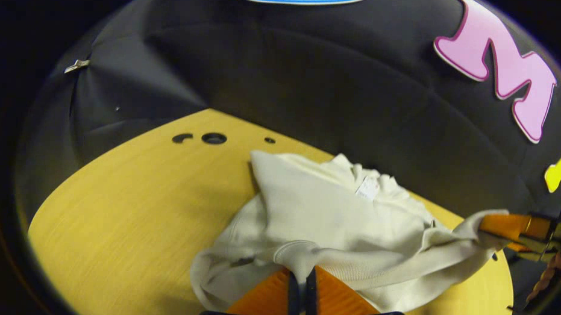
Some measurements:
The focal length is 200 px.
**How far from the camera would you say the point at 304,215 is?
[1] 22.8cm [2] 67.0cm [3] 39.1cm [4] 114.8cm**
1

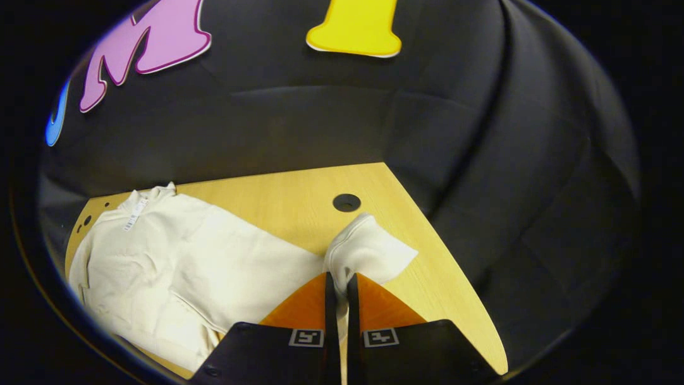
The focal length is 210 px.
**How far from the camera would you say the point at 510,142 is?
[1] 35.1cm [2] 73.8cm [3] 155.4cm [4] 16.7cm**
1

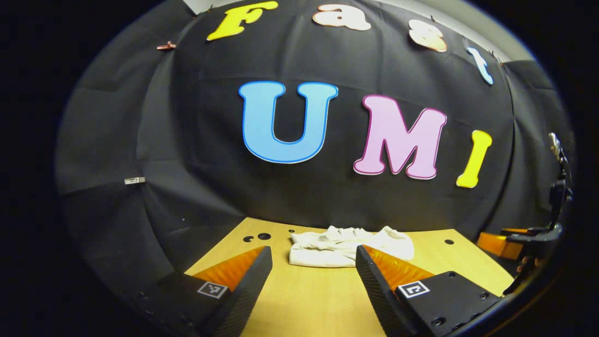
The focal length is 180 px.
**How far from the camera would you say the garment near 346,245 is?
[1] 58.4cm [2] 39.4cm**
1

